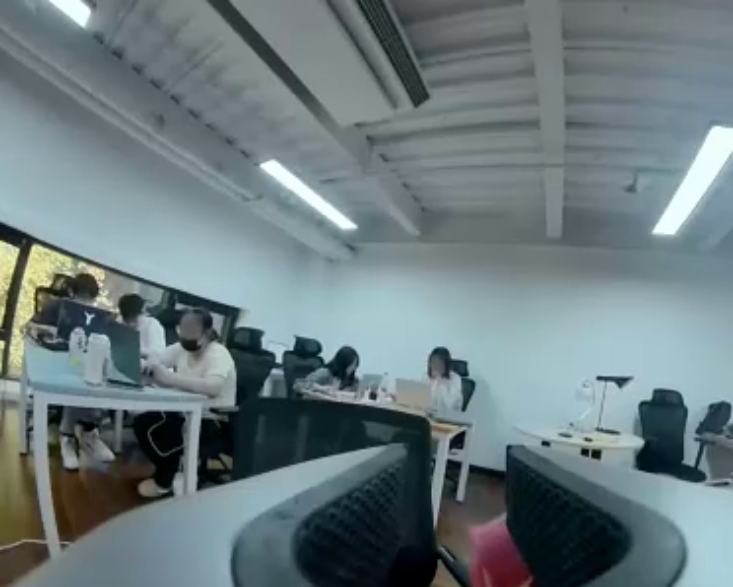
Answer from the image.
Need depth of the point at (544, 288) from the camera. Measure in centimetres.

Its depth is about 268.3 cm.

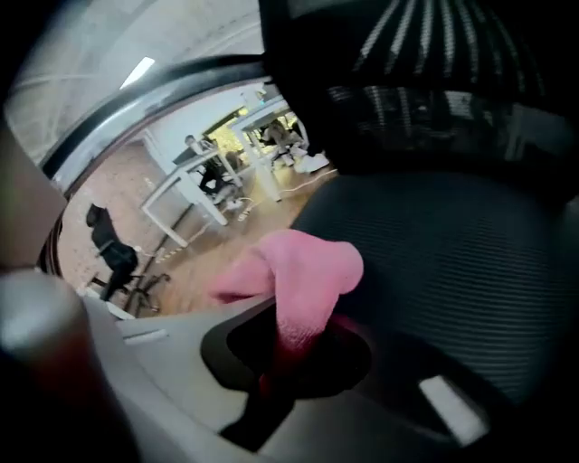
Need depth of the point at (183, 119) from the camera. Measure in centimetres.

Its depth is about 197.7 cm.

